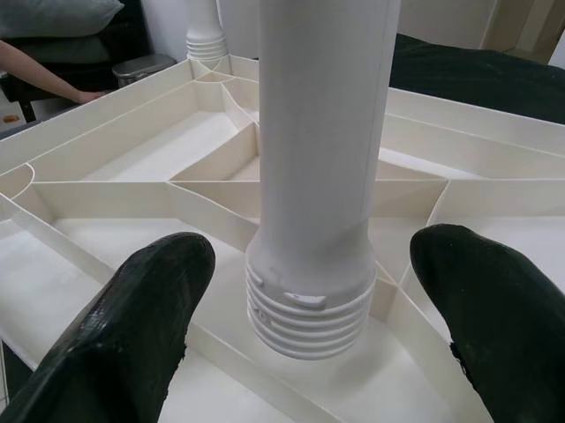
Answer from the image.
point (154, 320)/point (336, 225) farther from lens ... Point (336, 225)
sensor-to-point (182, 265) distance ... 8cm
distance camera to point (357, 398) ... 14cm
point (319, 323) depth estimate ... 11cm
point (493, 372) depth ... 7cm
